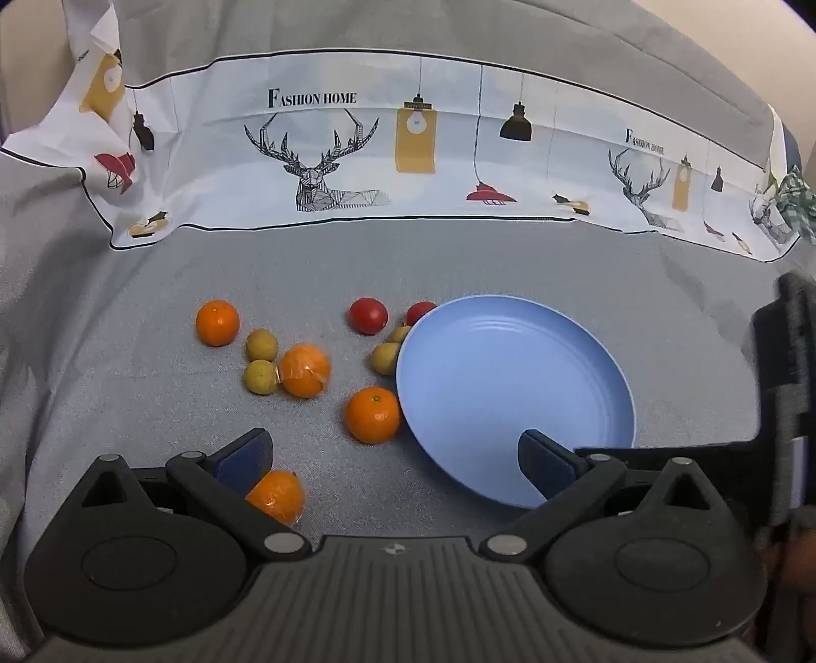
required jaw opening for the orange fruit located at x=372, y=410	0.038 m
farther of the smaller yellow fruit located at x=383, y=357 and the orange fruit located at x=372, y=410	the smaller yellow fruit
